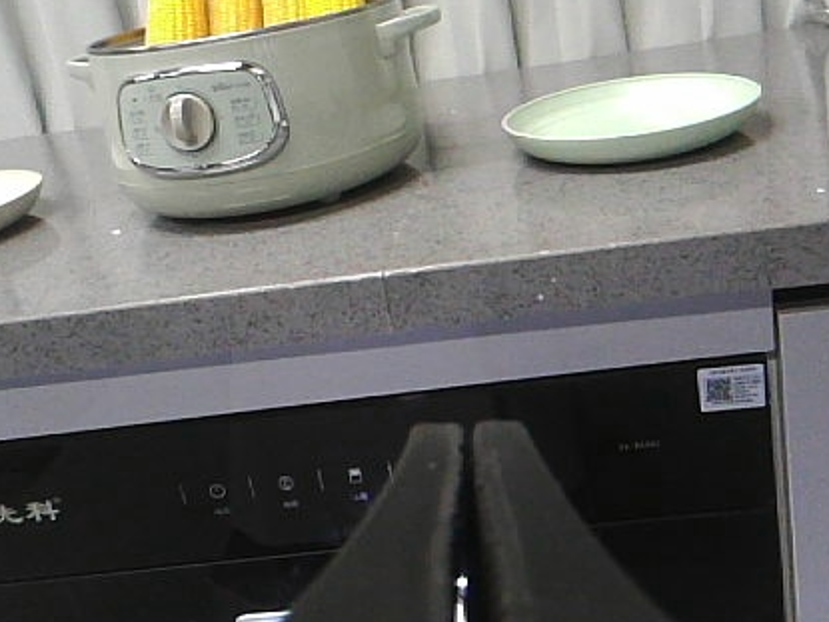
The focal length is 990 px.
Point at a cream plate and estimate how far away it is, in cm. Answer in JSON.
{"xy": [644, 105], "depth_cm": 83.5}
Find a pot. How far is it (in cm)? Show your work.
Location: (284, 115)
Opposite edges: (108, 135), (413, 86)
Size in the image = √((413 − 108)² + (135 − 86)²) = 309 px
Physical size ≈ 22.7 cm
Distance = focal length × physical size ÷ size in the image = 990 × 22.7 ÷ 309 = 72.7 cm
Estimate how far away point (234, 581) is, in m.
0.688
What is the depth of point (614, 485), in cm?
64.3
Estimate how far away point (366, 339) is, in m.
0.610
